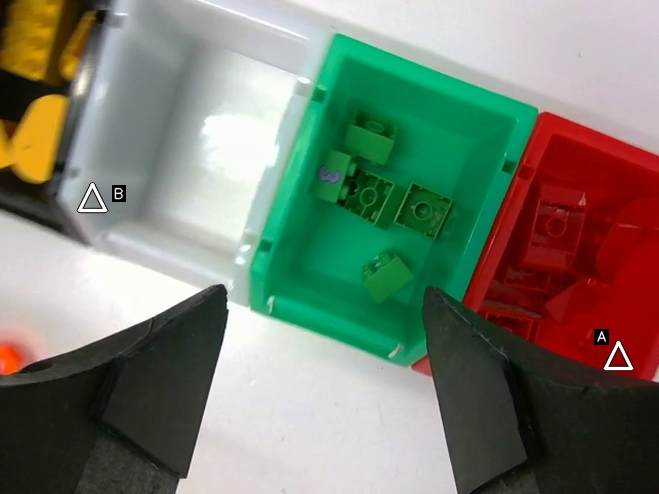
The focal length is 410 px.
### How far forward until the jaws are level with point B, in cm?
~9.9 centimeters

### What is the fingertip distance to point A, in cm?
~21.2 centimeters

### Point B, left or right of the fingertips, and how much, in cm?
left 14.7 centimeters

